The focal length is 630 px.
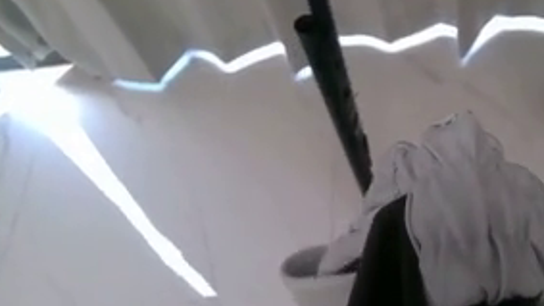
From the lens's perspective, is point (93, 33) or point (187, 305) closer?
point (187, 305)

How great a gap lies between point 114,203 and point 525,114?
981 millimetres

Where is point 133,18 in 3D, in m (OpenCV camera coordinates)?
(-0.316, -0.311, 1.581)

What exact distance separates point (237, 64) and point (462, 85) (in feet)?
1.890

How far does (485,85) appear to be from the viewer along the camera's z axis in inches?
56.16

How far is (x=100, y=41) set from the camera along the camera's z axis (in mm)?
1636

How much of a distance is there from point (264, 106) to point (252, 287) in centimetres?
47.1

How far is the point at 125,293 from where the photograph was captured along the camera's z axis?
4.575ft

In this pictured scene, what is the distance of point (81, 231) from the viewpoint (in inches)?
59.99

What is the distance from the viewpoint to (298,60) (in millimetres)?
1577

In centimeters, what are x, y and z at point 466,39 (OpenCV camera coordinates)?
(46.3, -27.0, 146.8)

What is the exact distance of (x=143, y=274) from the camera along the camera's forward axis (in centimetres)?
141.1

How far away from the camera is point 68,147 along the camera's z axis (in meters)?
1.681

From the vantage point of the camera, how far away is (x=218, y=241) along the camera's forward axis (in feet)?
4.598

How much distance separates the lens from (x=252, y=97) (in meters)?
1.599

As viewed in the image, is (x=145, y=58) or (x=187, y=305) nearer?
(x=187, y=305)

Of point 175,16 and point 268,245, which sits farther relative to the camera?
point 175,16

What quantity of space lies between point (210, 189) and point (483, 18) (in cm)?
76.0

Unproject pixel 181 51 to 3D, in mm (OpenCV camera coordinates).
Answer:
(-222, -255, 1693)

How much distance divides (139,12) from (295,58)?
1.238 ft

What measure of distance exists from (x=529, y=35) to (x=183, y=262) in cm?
97.0
